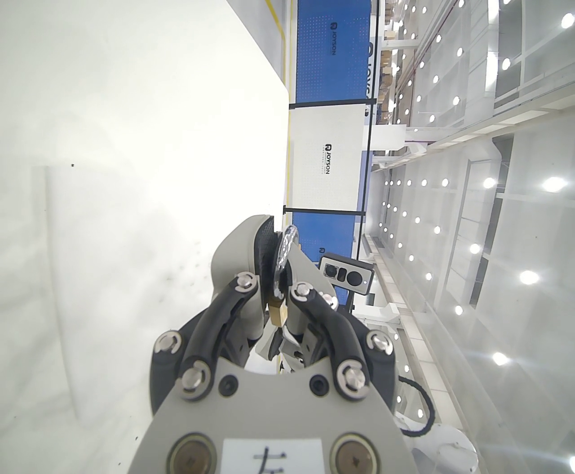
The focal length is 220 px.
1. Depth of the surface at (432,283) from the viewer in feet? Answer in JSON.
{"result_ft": 28.9}
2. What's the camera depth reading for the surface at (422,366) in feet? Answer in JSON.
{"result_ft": 25.6}
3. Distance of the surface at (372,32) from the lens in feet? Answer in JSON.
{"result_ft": 7.6}
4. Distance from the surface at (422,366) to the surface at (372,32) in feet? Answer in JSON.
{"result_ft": 33.2}
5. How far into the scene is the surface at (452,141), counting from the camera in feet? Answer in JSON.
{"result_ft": 26.5}
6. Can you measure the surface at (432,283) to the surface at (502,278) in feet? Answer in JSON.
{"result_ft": 9.0}
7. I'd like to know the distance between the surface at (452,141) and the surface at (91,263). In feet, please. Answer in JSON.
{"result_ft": 36.8}
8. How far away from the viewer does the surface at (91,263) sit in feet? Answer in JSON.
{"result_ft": 0.5}
